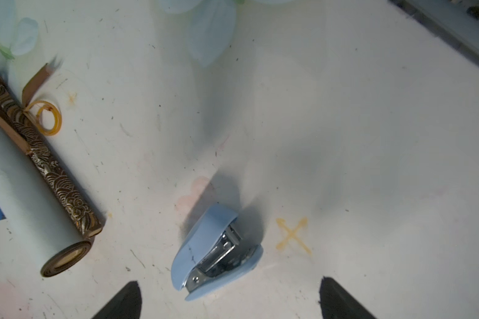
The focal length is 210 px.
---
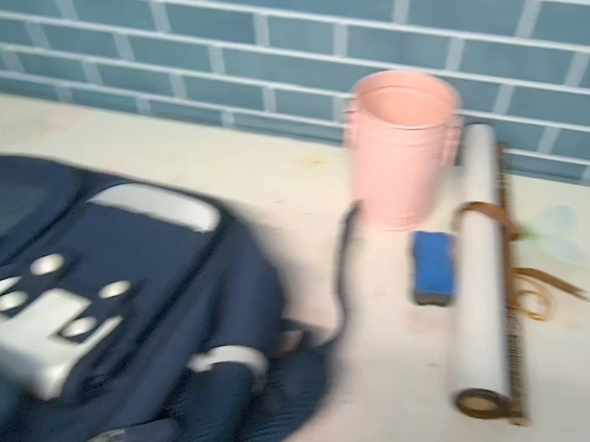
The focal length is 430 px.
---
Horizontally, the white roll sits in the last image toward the right.
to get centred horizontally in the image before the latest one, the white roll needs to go right.
